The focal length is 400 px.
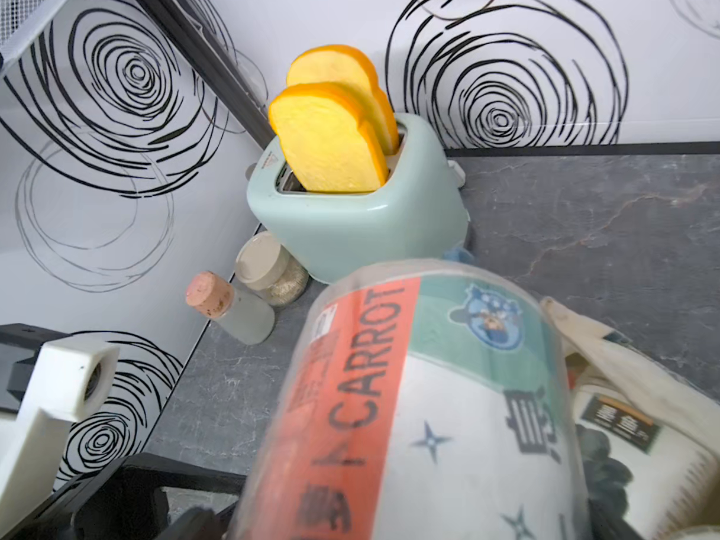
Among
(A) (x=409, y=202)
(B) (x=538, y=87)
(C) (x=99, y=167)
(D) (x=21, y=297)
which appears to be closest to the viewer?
(A) (x=409, y=202)

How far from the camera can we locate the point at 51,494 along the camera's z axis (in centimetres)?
19.4

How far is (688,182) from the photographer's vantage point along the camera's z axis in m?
0.397

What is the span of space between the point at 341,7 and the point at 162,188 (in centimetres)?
36.5

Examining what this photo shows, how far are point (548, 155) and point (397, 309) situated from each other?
0.494 metres

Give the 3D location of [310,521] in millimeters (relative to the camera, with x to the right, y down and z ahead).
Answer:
(-8, 40, 66)

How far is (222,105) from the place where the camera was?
72.4 centimetres

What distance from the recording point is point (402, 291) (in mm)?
97

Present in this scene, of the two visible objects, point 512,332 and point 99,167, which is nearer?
point 512,332

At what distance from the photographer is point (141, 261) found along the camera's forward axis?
64.0 centimetres

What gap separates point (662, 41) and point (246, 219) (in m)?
0.657

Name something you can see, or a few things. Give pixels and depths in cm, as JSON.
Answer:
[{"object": "carrot jar", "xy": [420, 436], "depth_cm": 7.1}]

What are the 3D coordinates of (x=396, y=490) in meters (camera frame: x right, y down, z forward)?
(0.006, 0.035, 0.065)

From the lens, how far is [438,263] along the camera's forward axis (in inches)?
4.06

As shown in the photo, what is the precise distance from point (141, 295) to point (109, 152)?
0.196 meters

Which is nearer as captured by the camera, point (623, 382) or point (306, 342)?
point (306, 342)

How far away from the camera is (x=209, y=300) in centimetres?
51.0

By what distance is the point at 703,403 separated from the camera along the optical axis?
187 mm
